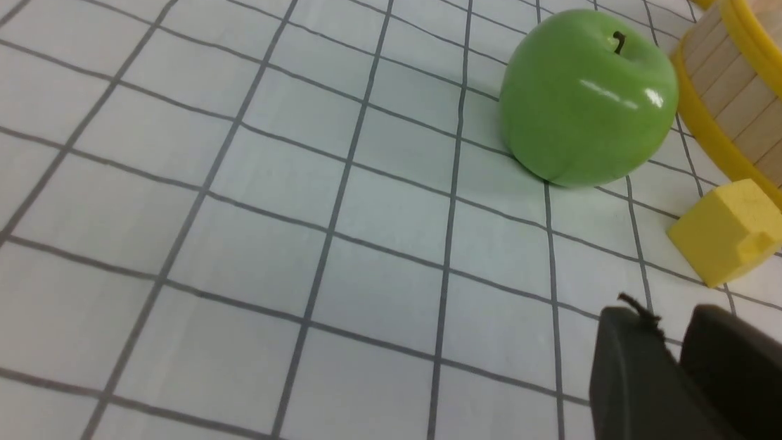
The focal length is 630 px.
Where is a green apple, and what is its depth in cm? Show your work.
Position in the image: (587, 99)
Opposite edges: (535, 174), (633, 30)
Span in pixels = sqrt((633 - 535)**2 + (174 - 30)**2) = 174 px
True span ~ 7.9 cm
Distance = focal length * true span / span in pixels = 630 * 7.9 / 174 = 28.6 cm
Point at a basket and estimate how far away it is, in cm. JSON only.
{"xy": [771, 117], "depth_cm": 35.5}
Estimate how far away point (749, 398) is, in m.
0.092
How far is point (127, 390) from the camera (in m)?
0.185
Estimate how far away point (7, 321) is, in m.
0.185
